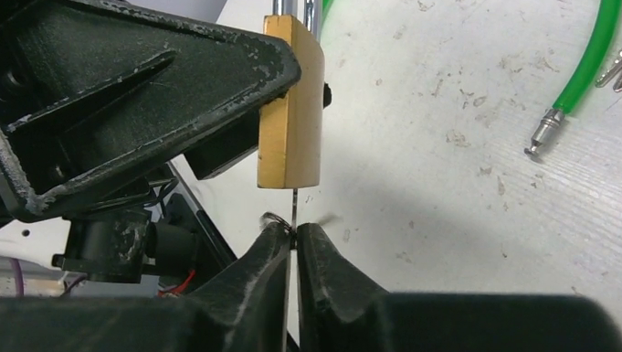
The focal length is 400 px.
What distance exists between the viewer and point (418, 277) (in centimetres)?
29.9

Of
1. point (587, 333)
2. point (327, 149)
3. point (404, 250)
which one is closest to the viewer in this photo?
point (587, 333)

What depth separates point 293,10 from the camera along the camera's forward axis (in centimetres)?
12.3

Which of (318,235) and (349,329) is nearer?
(349,329)

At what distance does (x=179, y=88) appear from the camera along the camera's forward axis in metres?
0.111

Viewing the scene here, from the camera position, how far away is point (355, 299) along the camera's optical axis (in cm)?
7.7

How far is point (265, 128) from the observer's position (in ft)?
0.374

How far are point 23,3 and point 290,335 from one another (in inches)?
12.93

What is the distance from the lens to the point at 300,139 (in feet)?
0.413

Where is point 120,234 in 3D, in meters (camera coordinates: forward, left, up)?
(0.392, 0.193, -0.059)

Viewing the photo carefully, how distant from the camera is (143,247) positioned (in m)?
0.418

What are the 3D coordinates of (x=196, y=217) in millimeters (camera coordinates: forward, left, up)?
(512, 149, -54)

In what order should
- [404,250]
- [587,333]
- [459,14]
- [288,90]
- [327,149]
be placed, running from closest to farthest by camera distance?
1. [587,333]
2. [288,90]
3. [404,250]
4. [459,14]
5. [327,149]

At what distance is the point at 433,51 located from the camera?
0.342m

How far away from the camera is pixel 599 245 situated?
23.2 centimetres

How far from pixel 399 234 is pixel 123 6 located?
0.261 meters

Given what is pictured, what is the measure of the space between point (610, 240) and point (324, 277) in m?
0.219

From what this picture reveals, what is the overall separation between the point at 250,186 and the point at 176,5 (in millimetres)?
352

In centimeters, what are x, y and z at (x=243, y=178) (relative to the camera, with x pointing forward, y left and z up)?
(47.6, 8.2, -0.3)

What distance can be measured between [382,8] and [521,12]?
0.136m

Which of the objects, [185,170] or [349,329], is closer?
[349,329]

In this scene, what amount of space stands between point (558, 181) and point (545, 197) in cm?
1.3

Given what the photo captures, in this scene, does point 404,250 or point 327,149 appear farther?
point 327,149
